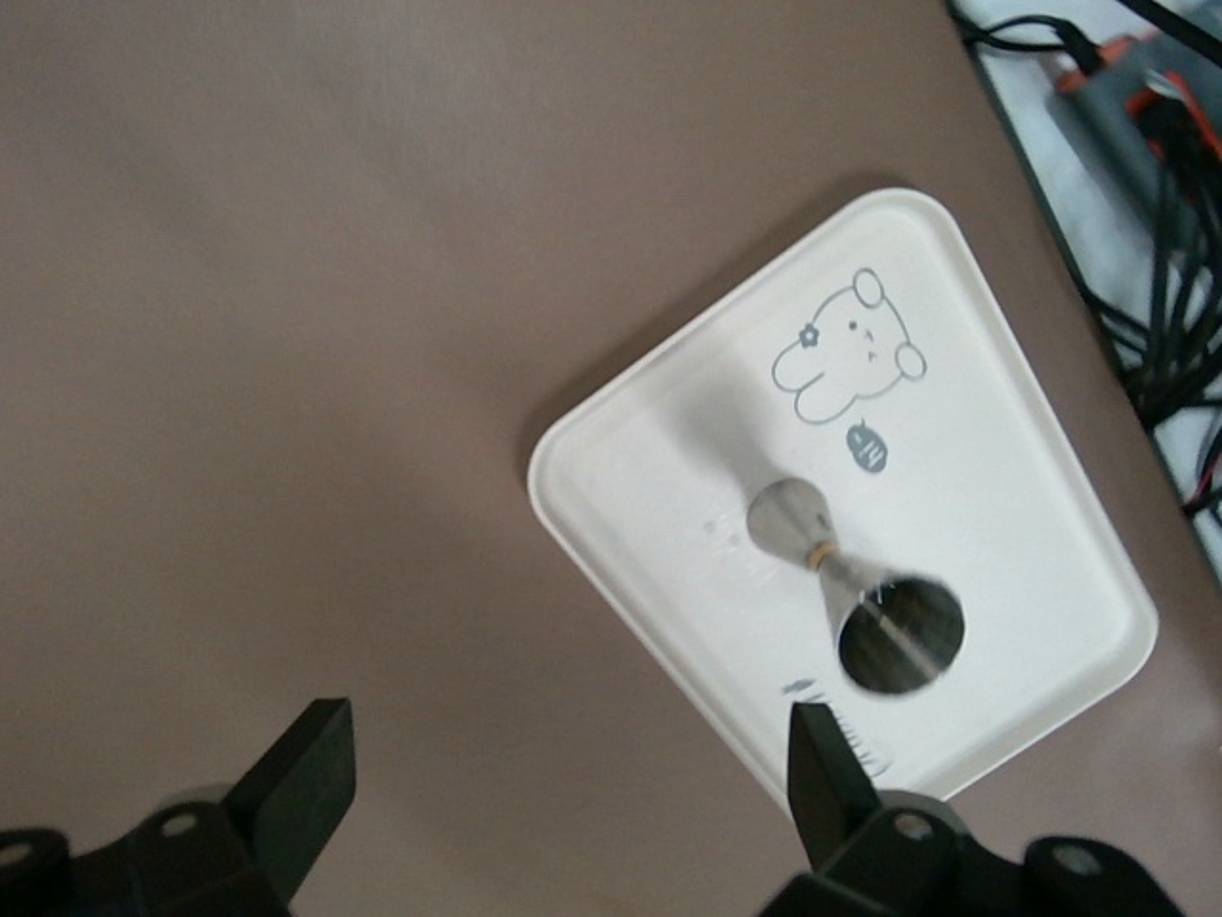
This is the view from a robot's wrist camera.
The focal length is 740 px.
the tray width: 22.5 cm
estimated depth of the tray: 35.2 cm
